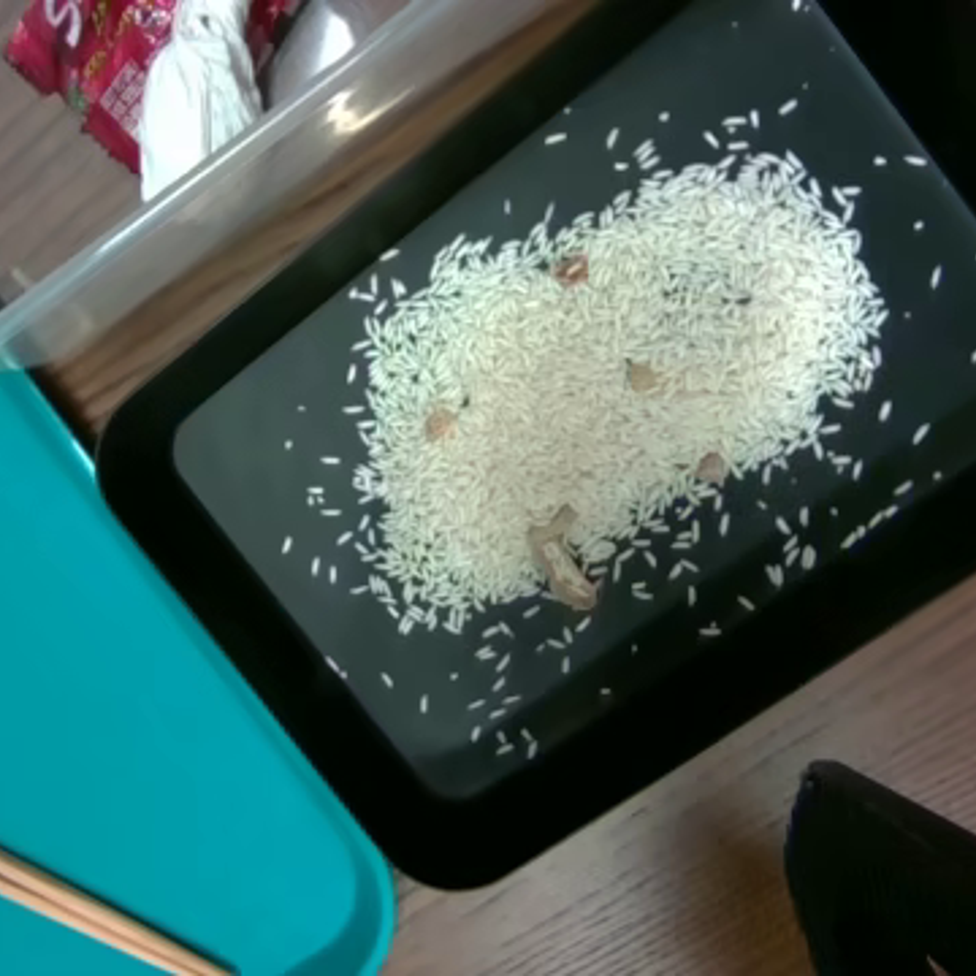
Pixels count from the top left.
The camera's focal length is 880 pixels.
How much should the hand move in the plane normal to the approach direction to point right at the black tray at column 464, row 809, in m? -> 0.034 to the right / 0.161 down
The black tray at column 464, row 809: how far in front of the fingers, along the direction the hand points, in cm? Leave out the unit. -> 16.2
